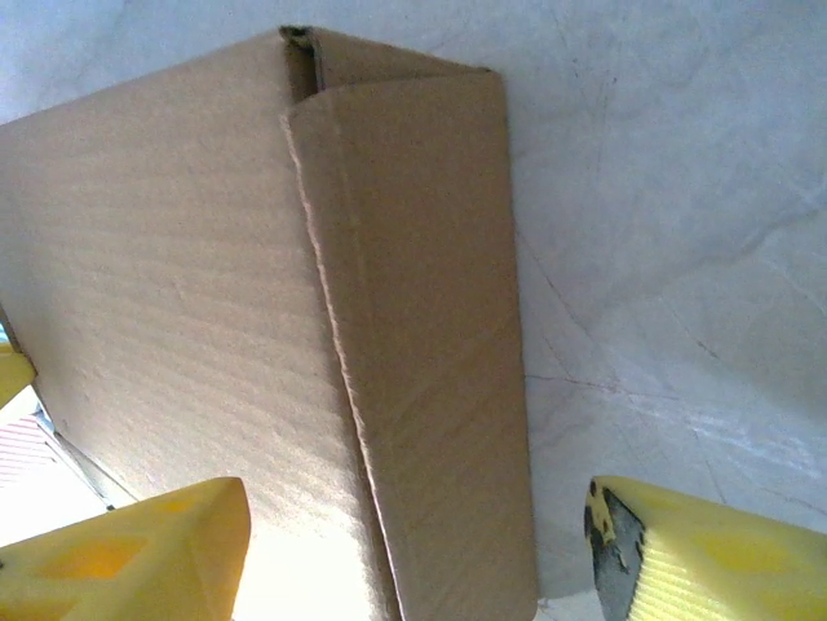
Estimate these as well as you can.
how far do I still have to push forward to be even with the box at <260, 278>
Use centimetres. 1.6 centimetres
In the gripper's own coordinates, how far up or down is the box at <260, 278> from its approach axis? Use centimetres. 3.8 centimetres up
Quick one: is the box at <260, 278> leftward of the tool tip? yes
